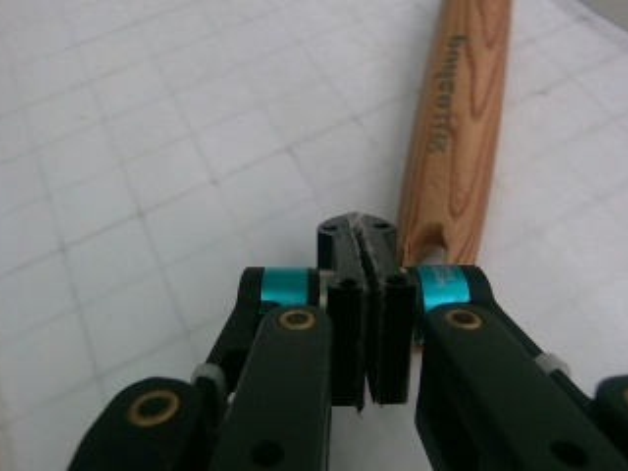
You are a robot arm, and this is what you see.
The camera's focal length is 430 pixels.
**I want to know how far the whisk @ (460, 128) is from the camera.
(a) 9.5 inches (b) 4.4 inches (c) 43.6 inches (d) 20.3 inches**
b

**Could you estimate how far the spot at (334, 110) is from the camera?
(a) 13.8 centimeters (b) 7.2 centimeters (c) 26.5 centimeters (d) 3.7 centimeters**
a

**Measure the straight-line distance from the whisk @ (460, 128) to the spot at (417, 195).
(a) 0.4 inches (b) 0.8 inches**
b

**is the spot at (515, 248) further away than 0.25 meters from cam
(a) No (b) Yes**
a

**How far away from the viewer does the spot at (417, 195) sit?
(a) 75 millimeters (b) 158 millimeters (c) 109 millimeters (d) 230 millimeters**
c

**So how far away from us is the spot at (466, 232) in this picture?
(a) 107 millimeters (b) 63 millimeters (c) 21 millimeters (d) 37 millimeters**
a

